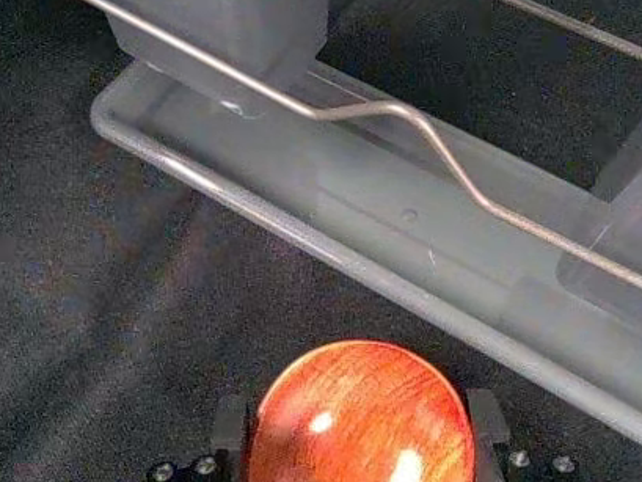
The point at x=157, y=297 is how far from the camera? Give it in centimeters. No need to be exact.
I'd estimate 21 cm.
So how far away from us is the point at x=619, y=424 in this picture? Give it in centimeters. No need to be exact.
I'd estimate 18 cm.
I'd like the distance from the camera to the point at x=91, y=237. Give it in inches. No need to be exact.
Depth: 8 in.
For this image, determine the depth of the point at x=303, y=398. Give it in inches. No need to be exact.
The camera is 6 in from the point at x=303, y=398.
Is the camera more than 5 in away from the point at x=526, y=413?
yes
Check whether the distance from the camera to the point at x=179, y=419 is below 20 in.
yes
